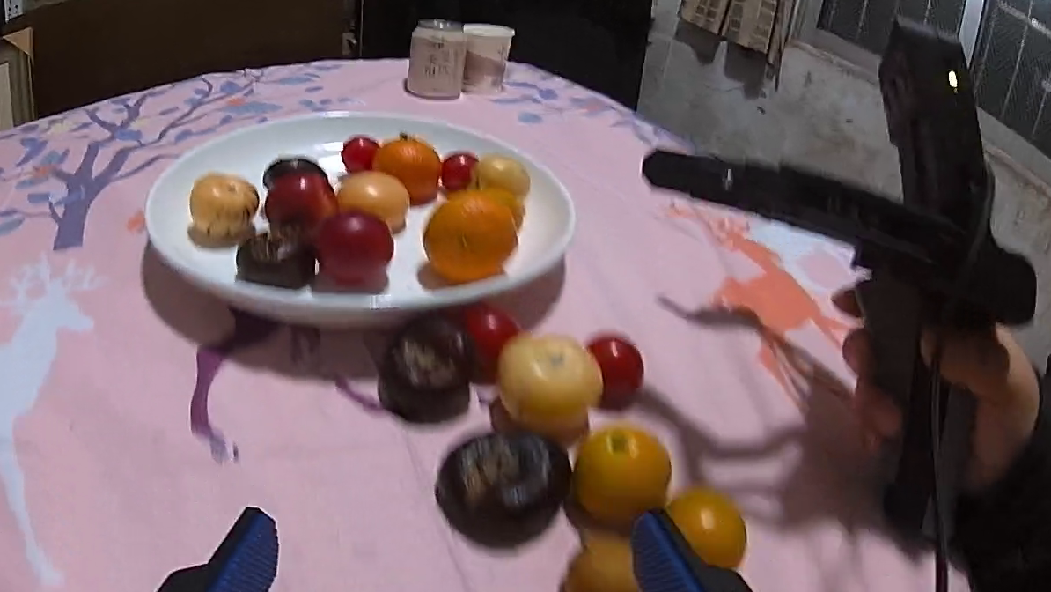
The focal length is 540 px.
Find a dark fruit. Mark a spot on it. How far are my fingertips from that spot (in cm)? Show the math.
Where the fingertips would meet: pixel (451, 517), depth ≈ 13.1 cm
Dark fruit: pixel (503, 485), depth ≈ 18.0 cm
Ahead = object depth - fingertip depth = 18.0 - 13.1 = 4.9 cm
Right of the fingertips ≈ 1.8 cm
Down from the fingertips ≈ 0.2 cm
Total distance = √(ahead² + right² + down²) = √(4.9² + 1.8² + 0.2²) = 5.2 cm
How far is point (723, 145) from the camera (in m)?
1.497
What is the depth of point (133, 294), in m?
0.257
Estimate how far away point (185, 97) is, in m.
0.520
